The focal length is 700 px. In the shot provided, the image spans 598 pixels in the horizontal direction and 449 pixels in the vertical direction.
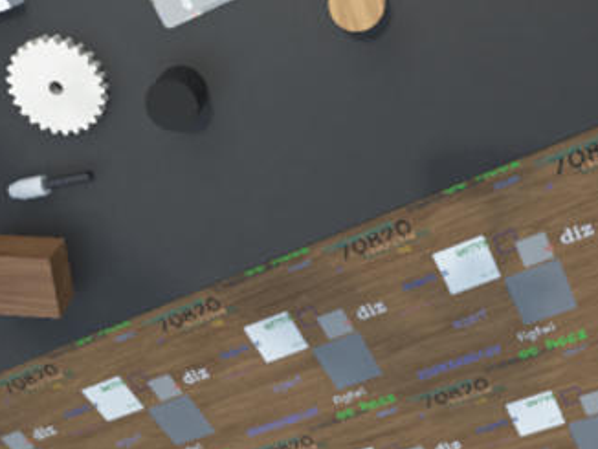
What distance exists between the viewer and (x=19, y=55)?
39.0 centimetres

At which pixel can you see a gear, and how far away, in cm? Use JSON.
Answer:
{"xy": [66, 70], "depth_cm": 38.9}

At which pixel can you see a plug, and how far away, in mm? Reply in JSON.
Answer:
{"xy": [46, 186], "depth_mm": 424}

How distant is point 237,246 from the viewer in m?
0.445

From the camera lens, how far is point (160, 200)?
1.422ft

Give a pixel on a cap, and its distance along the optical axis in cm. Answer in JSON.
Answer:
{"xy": [177, 98], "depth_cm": 37.2}

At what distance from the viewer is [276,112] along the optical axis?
401 mm

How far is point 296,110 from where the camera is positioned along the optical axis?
0.399 metres

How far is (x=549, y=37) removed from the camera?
1.210ft
